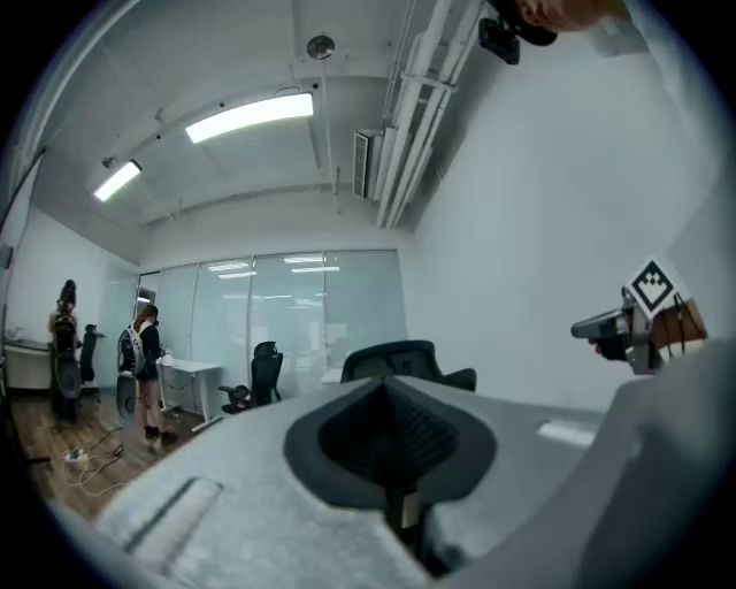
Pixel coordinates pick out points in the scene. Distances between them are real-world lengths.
Distance (pixel (x=435, y=178), pixel (x=406, y=315)): 1.74 m.
pixel (x=406, y=315) distance from viewpoint: 2.30 m.
depth offset pixel (x=313, y=292) relative to pixel (x=472, y=165): 1.10 m.
pixel (x=491, y=383) depth from viewpoint: 1.10 m.
shallower of pixel (x=395, y=220) and pixel (x=261, y=402): Pixel (x=261, y=402).
pixel (x=435, y=178) distance to camera: 1.73 m.
pixel (x=472, y=165) distance from pixel (x=491, y=383): 1.76 m.
